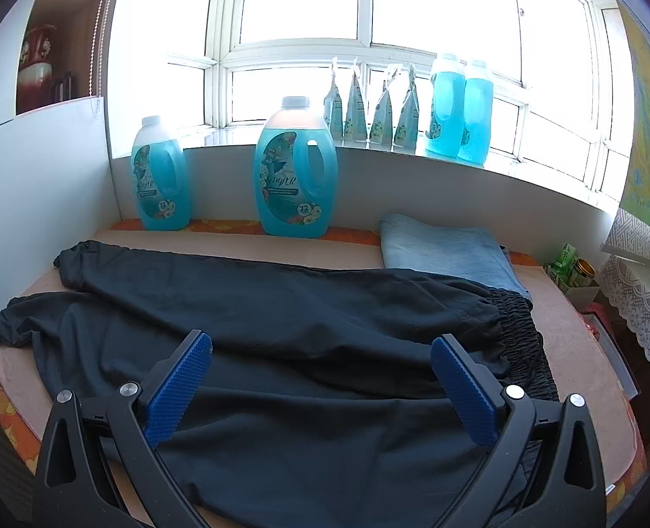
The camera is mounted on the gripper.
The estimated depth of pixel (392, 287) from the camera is 35.8 cm.
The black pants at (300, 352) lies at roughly 25.9 cm from the camera.
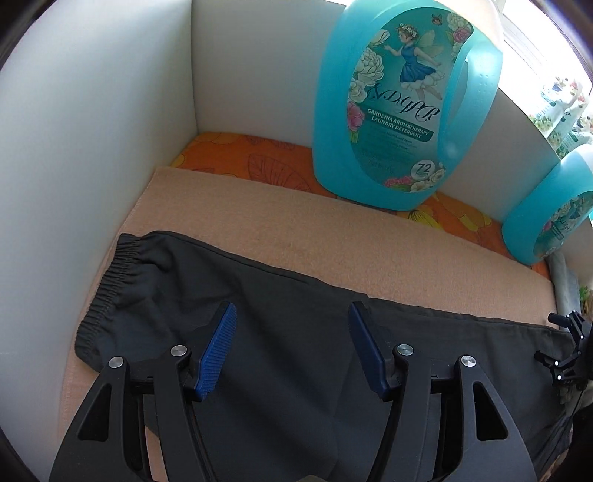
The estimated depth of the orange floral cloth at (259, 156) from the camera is 24.4 cm.
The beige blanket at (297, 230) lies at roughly 19.3 cm from the camera.
